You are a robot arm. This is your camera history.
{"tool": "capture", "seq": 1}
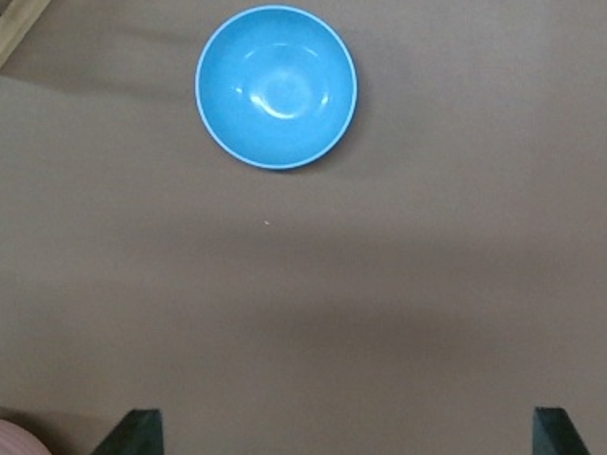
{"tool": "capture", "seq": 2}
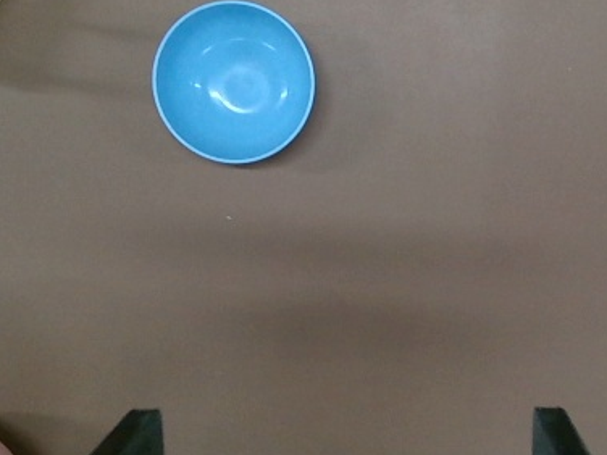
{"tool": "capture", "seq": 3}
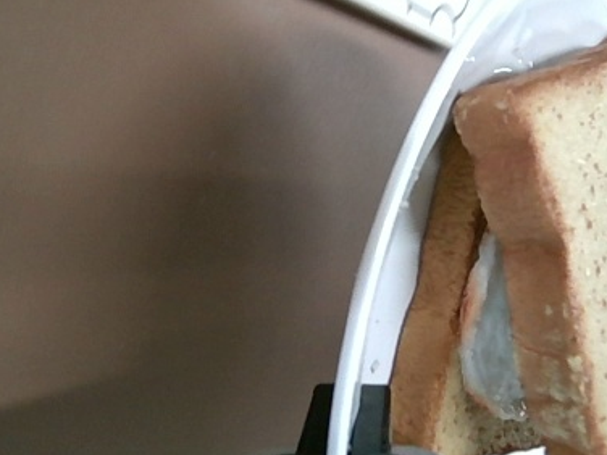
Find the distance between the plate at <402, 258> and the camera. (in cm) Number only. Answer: 16.8
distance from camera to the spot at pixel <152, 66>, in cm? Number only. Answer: 18.6
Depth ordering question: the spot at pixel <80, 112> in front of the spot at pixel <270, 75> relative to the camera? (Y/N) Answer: Y
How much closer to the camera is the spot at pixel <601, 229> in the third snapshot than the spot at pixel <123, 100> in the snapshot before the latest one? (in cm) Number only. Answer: 42.9
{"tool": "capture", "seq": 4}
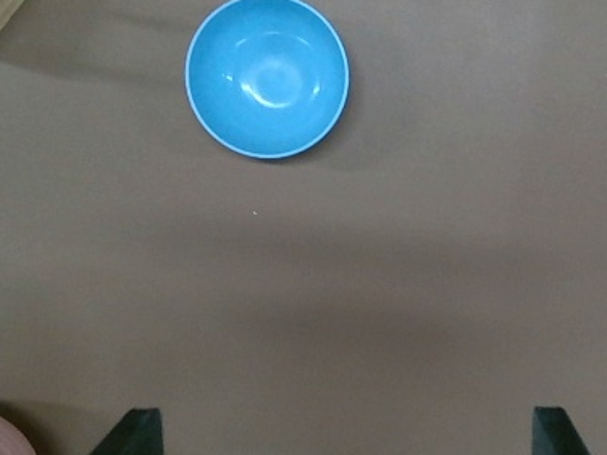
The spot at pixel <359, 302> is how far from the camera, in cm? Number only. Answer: 59.0
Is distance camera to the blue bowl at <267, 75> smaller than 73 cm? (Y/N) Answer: Y
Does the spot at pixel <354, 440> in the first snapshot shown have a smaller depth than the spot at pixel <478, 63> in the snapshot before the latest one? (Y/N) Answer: N
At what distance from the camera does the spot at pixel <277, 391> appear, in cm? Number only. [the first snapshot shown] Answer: 62.1
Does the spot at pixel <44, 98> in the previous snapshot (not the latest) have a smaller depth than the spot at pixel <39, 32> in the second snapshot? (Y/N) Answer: Y
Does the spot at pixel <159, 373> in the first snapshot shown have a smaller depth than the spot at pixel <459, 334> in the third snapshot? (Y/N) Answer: N
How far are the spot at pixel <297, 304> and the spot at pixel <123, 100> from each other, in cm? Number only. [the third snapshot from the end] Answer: 24.6
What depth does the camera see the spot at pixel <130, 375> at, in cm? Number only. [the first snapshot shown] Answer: 64.0
